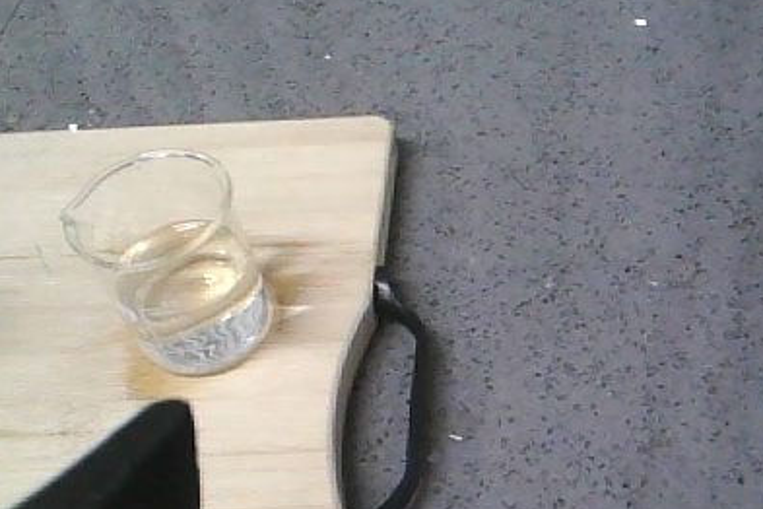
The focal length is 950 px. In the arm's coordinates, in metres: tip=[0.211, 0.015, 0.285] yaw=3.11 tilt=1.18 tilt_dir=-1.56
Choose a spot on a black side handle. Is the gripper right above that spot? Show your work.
Black side handle: at (420, 389)
Spot straight below the gripper: below the picture
Offset right in the picture ≈ -0.044 m
Offset up in the picture ≈ 0.126 m
Picture right, in the arm's axes = (cos(yaw), sin(yaw)) = (cos(3.11), sin(3.11)) = (-1.000, 0.032)
Picture up, in the arm's axes = (-sin(yaw), cos(yaw)) = (-0.032, -1.000)
Move = offset right × picture right + offset up × picture up = -0.044 × (-1.000, 0.032) + 0.126 × (-0.032, -1.000) = (0.040, -0.127) m
Target = tip + move = (0.211, 0.015) + (0.040, -0.127) = (0.251, -0.112) m
Distance to move = √(0.040² + (-0.127)²) = 0.133 m
Lined up (within 0.02 m)? 0.133 ≥ 0.02, so no
